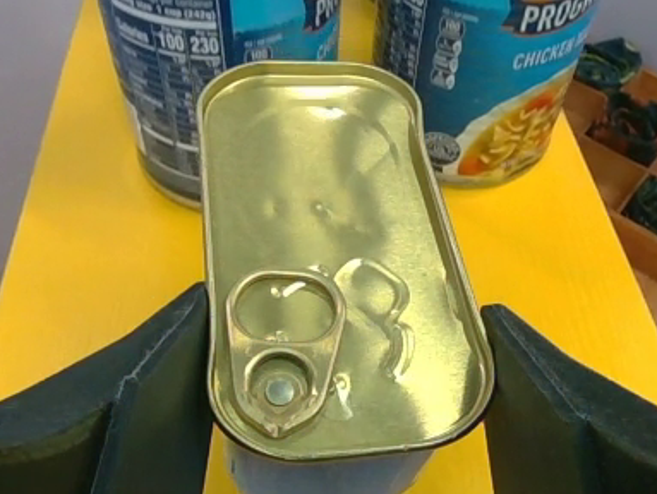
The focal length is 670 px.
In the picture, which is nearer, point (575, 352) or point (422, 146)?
point (422, 146)

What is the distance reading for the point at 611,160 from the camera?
28.50 inches

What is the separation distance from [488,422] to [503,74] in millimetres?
146

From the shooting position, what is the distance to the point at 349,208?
0.484ft

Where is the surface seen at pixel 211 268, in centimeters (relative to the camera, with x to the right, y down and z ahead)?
(-2.3, 0.4, 13.6)

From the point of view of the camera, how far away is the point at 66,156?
0.292 m

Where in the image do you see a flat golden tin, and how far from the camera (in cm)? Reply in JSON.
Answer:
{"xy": [333, 253], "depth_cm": 14.0}

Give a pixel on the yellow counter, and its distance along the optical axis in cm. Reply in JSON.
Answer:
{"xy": [81, 253], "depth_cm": 25.9}

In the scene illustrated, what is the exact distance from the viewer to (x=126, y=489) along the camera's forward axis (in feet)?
0.275

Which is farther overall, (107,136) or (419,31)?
(107,136)

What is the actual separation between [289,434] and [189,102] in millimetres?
140

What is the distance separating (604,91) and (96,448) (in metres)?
0.816

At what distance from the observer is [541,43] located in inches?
8.90

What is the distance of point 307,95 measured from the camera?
0.551ft

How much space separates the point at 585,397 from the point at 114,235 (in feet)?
0.701

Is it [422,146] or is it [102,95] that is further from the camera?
[102,95]

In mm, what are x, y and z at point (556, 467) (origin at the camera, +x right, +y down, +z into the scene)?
(29, 28, 84)

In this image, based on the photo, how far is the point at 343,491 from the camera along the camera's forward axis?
13.5 cm

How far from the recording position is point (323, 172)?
0.504 ft
